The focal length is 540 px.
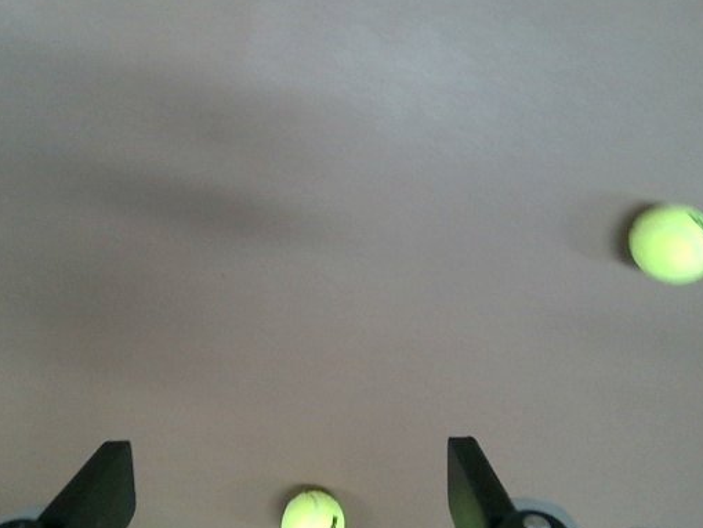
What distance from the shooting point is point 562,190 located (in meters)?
0.500

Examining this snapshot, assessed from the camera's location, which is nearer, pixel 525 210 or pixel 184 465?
pixel 525 210

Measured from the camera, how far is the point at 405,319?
0.536 m

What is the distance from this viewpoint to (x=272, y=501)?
604mm

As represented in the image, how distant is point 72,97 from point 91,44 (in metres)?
0.049

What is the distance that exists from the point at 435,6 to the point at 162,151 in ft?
0.878

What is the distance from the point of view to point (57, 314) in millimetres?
517

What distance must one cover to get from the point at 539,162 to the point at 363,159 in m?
0.160

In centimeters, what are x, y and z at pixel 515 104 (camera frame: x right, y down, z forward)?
(14.4, -14.1, 47.2)

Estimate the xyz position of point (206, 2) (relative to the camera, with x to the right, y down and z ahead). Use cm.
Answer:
(-12.1, -21.8, 43.2)

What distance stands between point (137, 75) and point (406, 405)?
0.414m

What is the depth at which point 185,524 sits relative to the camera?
0.611m

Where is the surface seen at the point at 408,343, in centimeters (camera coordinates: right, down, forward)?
(5.7, 8.0, 54.5)

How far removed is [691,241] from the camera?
1.514 ft

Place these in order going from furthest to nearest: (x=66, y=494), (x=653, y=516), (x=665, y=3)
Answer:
(x=653, y=516) > (x=665, y=3) > (x=66, y=494)

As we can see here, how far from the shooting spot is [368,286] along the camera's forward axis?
1.717ft

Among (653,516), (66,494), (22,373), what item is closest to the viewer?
(66,494)

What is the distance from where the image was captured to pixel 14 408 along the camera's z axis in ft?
1.805

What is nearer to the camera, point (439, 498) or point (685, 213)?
point (685, 213)

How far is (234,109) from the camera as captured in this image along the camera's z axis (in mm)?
462

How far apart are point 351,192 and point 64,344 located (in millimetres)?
329

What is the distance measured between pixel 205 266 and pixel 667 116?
1.455 ft

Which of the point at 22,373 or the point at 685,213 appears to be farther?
the point at 22,373
